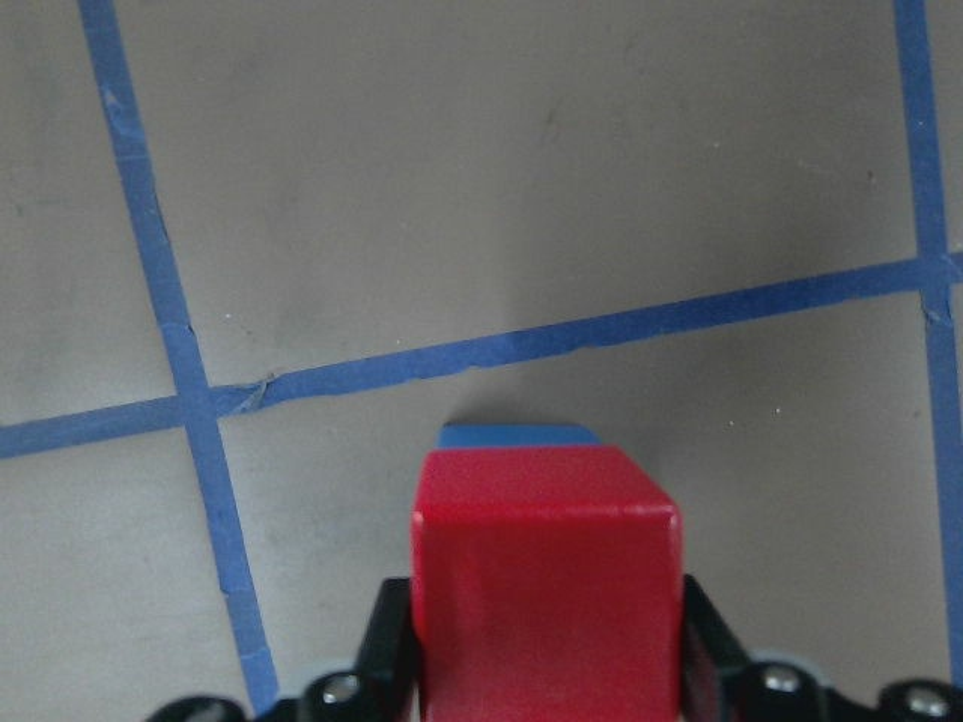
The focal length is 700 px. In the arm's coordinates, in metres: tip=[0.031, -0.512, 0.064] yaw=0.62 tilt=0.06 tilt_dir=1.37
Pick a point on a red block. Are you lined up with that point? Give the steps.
Red block: pixel (546, 582)
Where the gripper would land: (536, 612)
Gap right in the image ~ -0.001 m
Gap up in the image ~ 0.016 m
Image right, in the arm's axes = (cos(yaw), sin(yaw)) = (cos(0.62), sin(0.62)) = (0.814, 0.581)
Image up, in the arm's axes = (-sin(yaw), cos(yaw)) = (-0.581, 0.814)
Move = gap right * image right + gap up * image up = -0.001 * (0.814, 0.581) + 0.016 * (-0.581, 0.814) = (-0.010, 0.012) m
Target = tip + move = (0.031, -0.512) + (-0.010, 0.012) = (0.021, -0.500) m
Distance to move = sqrt((-0.010)**2 + 0.012**2) = 0.016 m
Lined up (within 0.02 m)? 0.016 < 0.02, so yes
